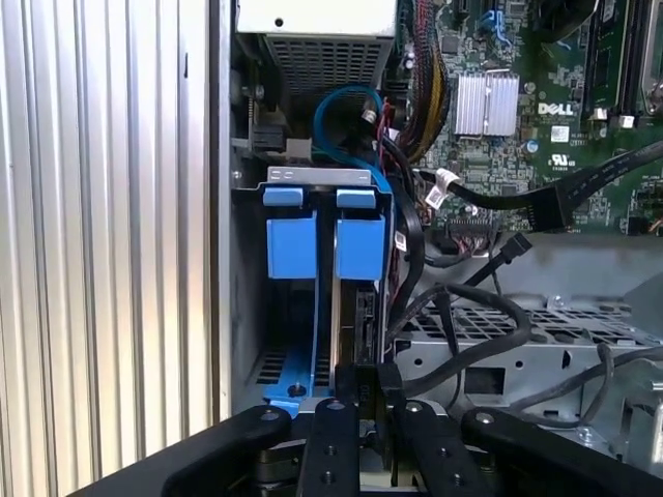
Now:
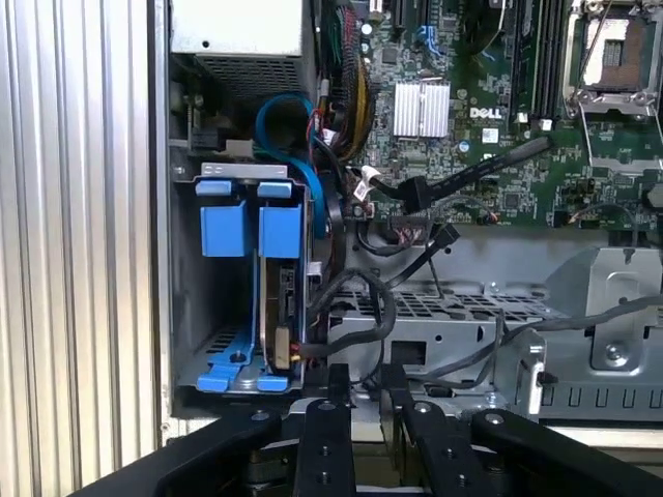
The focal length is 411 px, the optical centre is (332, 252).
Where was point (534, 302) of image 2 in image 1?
[609, 319]
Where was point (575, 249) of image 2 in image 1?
[651, 258]
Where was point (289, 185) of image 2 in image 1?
[372, 193]
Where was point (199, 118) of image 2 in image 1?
[258, 113]
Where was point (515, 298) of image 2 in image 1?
[584, 313]
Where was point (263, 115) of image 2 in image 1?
[322, 110]
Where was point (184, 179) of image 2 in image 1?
[244, 186]
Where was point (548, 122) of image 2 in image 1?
[630, 119]
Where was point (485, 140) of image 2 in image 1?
[554, 139]
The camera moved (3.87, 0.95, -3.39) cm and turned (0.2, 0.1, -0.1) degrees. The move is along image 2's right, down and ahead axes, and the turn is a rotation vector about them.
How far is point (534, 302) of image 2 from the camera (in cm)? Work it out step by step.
In image 1: (609, 319)
Lens distortion: small
With the camera's turn undone = (609, 319) rotated by (-0.2, -0.1, 0.1) degrees = (608, 321)
Disparity in x = 608 − 534 = 74 px
Pixels from centre = 608 − 332 = 276 px
Depth = (focal length × move right − pixels from centre × move ahead) / disparity = (411 × 3.87 − 276 × (-3.39)) / 74 = (1590.57 − (-935.64)) / 74 = 2526.21 / 74 = 34.1 cm
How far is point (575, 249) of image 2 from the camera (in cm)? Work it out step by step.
In image 1: (651, 258)
Lens distortion: small
With the camera's turn undone = (651, 258) rotated by (-0.2, -0.1, 0.1) degrees = (650, 260)
Disparity in x = 650 − 575 = 75 px
Pixels from centre = 650 − 332 = 318 px
Depth = (focal length × move right − pixels from centre × move ahead) / disparity = (411 × 3.87 − 318 × (-3.39)) / 75 = (1590.57 − (-1078.02)) / 75 = 2668.59 / 75 = 35.6 cm
